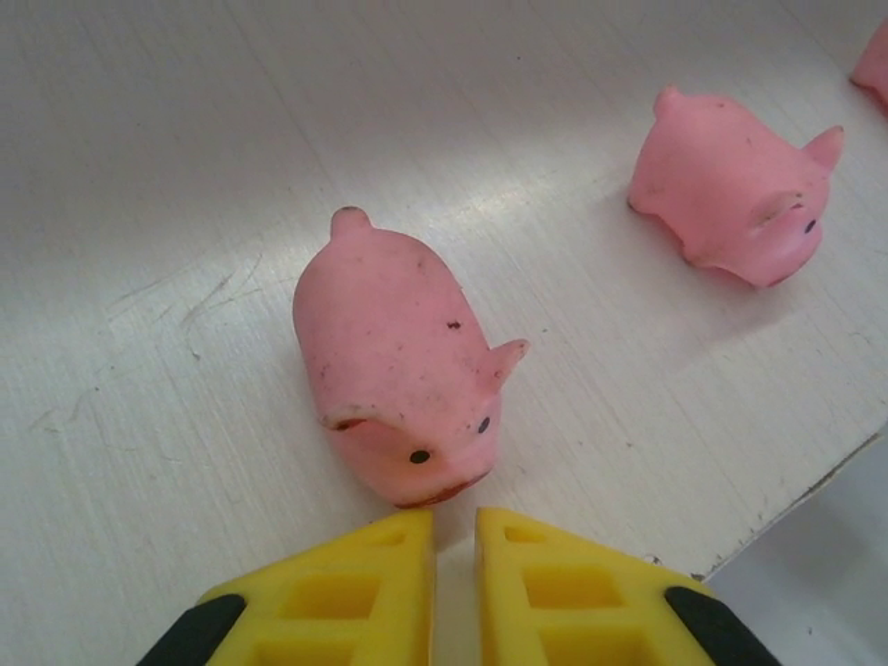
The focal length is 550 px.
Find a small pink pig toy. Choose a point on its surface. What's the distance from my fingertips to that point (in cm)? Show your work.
Where the fingertips would meet: pixel (453, 535), depth ≈ 9.4 cm
Small pink pig toy: pixel (405, 373), depth ≈ 7.9 cm
Forward = object depth - fingertip depth = 7.9 - 9.4 = -1.5 cm
Right of the fingertips ≈ -0.7 cm
Down from the fingertips ≈ -2.9 cm
Straight-line distance = sqrt(forward^2 + right^2 + down^2) = sqrt((-1.5)^2 + (-0.7)^2 + (-2.9)^2) = 3.3 cm
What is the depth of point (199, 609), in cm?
6.2
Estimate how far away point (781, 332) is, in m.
0.13
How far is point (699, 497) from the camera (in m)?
0.11
